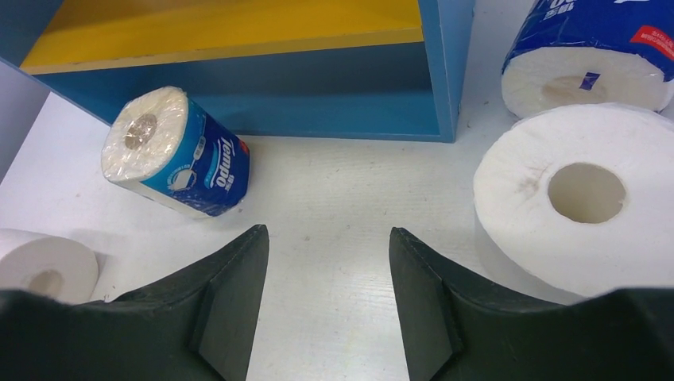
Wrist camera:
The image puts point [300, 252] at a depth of 34 cm.
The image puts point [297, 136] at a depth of 40 cm.
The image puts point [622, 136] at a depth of 18 cm.
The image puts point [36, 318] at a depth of 4 cm.
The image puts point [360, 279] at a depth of 31 cm.
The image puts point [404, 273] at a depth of 12 cm.
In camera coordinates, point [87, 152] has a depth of 55 cm.
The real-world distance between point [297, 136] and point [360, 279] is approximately 18 cm.
